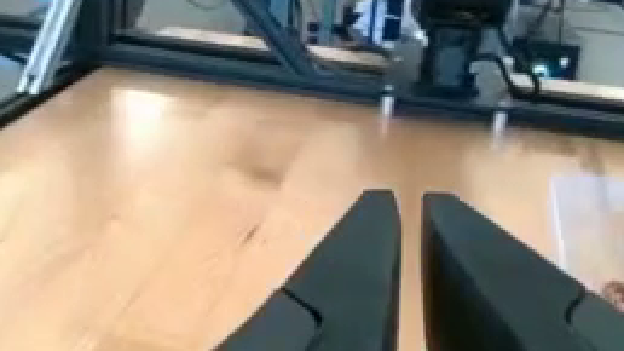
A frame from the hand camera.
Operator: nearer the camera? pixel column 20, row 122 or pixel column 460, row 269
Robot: pixel column 460, row 269
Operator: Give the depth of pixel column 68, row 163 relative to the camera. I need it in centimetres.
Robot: 58.2 centimeters
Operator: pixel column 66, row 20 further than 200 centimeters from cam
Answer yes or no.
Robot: no
